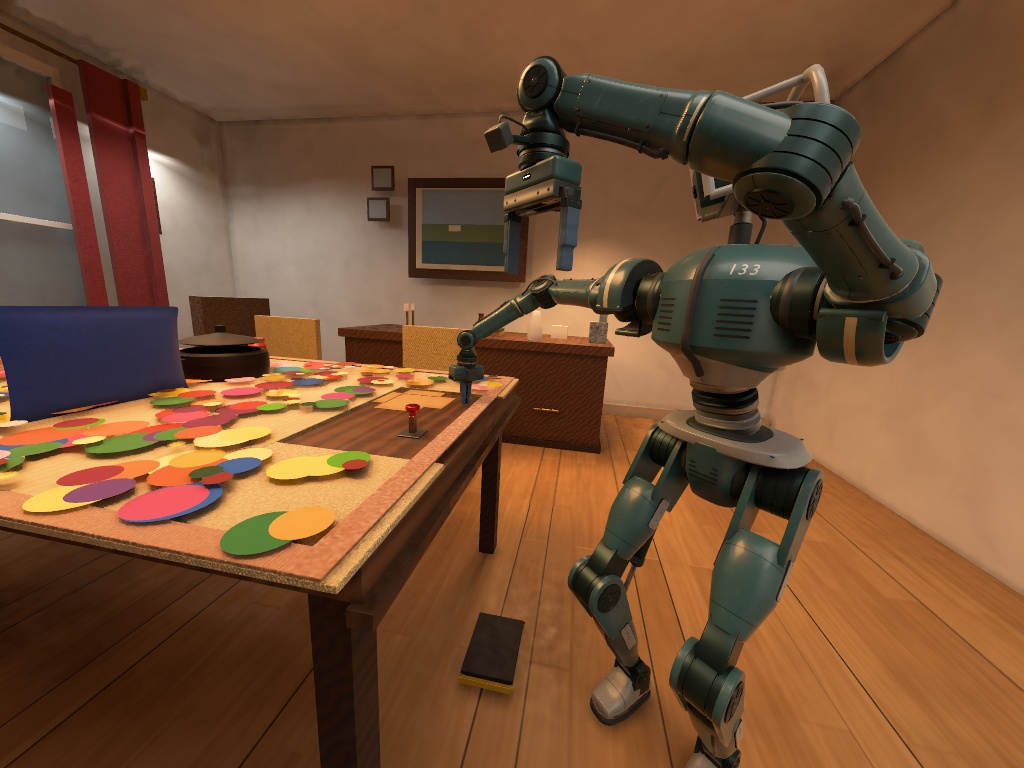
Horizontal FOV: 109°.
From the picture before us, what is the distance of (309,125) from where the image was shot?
406.7 centimetres

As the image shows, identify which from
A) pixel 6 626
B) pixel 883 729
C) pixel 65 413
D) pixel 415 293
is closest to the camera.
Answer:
pixel 65 413

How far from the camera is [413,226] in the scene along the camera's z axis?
3935 millimetres

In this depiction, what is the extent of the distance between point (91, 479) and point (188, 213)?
487.2 centimetres

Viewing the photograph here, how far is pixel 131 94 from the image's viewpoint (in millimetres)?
3176

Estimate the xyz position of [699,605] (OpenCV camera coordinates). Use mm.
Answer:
(741, 875, 1456)

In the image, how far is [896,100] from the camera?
253.5 cm

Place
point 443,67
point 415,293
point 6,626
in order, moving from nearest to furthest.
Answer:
point 6,626 → point 443,67 → point 415,293

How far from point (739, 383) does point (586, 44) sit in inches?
125.16

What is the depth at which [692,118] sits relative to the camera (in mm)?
374

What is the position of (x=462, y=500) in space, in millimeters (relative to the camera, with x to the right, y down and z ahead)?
(-286, 673, 2131)

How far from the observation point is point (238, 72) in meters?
3.27

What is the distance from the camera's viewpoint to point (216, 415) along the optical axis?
948 mm

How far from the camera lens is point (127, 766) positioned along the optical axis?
2.880ft

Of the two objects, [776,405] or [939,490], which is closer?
[939,490]

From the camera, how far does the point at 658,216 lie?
3.62 metres

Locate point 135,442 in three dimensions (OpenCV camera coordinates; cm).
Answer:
(-77.7, 12.1, 76.1)

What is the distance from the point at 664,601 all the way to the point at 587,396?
1.60 meters

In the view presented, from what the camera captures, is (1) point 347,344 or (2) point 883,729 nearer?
(2) point 883,729

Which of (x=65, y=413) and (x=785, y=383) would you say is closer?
(x=65, y=413)

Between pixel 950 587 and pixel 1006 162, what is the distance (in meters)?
2.07

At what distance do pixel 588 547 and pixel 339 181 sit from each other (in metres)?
4.49

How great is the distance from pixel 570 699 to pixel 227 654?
3.517 ft
